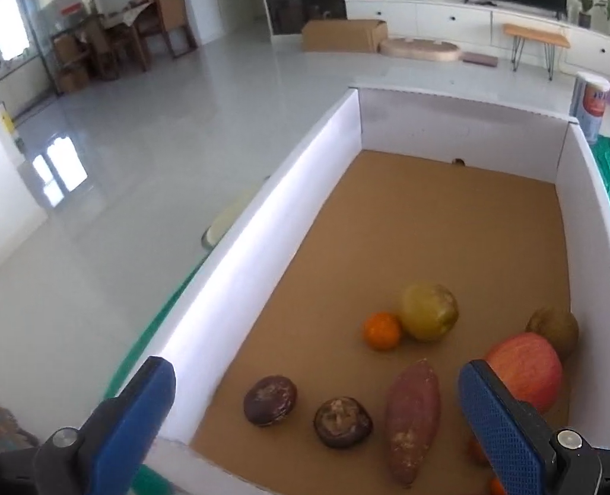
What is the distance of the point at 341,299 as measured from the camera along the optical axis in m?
0.339

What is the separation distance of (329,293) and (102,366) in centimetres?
100.7

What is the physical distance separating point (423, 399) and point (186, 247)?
1224mm

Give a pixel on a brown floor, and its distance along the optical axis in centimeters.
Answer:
(398, 232), 38.9 centimeters

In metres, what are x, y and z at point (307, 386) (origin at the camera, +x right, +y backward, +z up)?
(0.002, -0.281, -0.112)

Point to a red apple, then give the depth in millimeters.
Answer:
[527,371], 194 millimeters

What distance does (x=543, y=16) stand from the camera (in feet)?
6.130

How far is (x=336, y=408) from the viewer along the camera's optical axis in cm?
24.0

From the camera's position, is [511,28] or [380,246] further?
[511,28]

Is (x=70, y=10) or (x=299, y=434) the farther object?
(x=70, y=10)

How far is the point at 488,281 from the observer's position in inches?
12.78

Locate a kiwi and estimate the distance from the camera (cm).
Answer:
(553, 331), 23.7 cm

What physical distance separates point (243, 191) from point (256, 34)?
3045 millimetres

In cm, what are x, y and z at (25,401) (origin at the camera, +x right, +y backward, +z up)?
(-99.2, -92.6, -52.9)

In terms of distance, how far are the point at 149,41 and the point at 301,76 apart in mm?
2399

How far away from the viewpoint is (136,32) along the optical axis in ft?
10.134

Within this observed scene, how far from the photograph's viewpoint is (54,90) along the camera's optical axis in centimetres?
377.8

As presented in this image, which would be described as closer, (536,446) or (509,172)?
(536,446)

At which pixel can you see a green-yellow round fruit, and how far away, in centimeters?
(429, 312), 27.3 centimeters

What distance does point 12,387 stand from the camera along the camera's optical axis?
0.964 m

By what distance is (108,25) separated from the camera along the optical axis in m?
3.133
